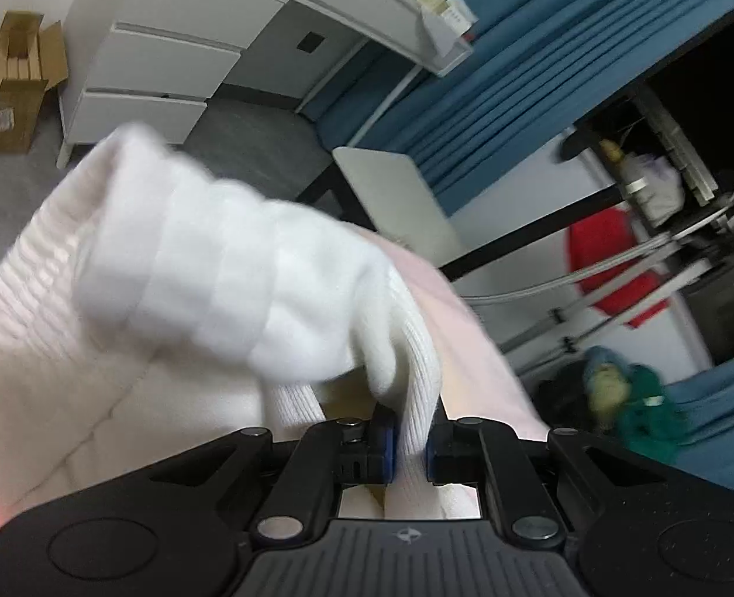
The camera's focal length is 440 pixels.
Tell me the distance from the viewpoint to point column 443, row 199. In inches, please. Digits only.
68.4
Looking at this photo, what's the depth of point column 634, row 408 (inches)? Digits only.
45.2
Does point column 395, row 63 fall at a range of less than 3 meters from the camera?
yes
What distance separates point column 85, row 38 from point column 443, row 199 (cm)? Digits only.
141.8
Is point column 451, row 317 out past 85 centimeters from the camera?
no
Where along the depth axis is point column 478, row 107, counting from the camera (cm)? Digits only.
158.7
